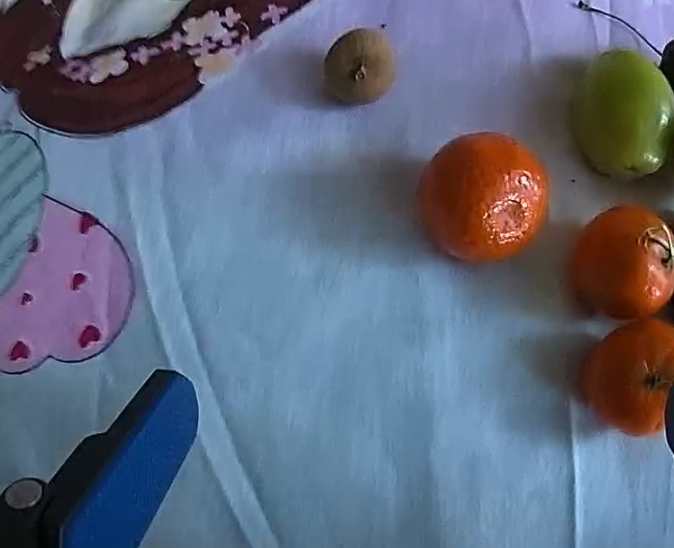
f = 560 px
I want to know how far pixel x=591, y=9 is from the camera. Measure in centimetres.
Depth: 20 centimetres.
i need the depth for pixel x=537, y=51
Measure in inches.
It's 8 inches away.
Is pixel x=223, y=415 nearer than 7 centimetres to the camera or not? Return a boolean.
false
